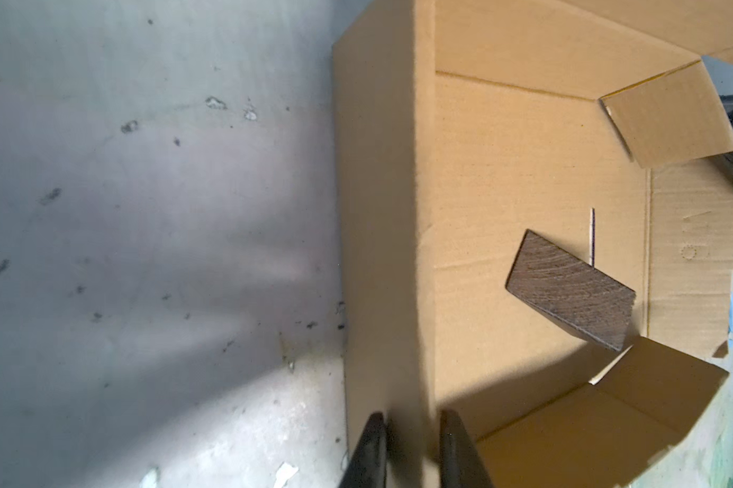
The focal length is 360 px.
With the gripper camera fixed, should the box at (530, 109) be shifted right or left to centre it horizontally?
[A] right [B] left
B

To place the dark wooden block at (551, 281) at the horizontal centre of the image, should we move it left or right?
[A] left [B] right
A

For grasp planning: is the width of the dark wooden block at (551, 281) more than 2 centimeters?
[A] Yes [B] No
A

